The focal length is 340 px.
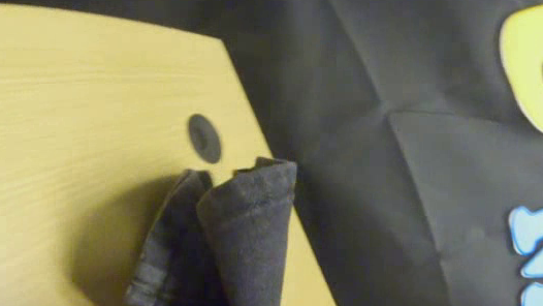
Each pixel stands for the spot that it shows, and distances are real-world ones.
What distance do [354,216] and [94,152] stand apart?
623 millimetres

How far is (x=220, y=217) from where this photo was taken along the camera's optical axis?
0.090 m

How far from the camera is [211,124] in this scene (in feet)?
1.348

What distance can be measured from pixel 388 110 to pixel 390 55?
142 mm

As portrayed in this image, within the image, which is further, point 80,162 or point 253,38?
point 253,38

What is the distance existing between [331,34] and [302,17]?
0.092 meters

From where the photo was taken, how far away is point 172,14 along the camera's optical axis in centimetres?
90.2

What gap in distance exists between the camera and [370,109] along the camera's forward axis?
2.316ft

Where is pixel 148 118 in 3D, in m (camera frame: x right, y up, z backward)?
(-0.117, 0.038, -0.298)

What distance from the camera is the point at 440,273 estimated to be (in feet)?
2.215

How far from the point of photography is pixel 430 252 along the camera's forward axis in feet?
2.232

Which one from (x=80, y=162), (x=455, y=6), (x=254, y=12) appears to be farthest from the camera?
(x=254, y=12)

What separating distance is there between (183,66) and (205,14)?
56.3 centimetres

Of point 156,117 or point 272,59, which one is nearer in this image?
point 156,117

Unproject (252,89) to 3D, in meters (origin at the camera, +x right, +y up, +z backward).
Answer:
(-0.046, 0.179, -0.804)

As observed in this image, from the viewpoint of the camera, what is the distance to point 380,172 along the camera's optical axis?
70.5cm

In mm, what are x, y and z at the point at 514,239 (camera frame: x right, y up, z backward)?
(579, -221, -603)

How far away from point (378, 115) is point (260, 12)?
0.422 m

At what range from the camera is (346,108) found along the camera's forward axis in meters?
0.723

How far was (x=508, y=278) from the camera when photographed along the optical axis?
0.610m

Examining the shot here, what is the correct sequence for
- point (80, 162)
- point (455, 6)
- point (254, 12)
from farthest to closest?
point (254, 12) → point (455, 6) → point (80, 162)

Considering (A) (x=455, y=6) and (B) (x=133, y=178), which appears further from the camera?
(A) (x=455, y=6)

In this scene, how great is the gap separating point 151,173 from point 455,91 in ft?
2.138
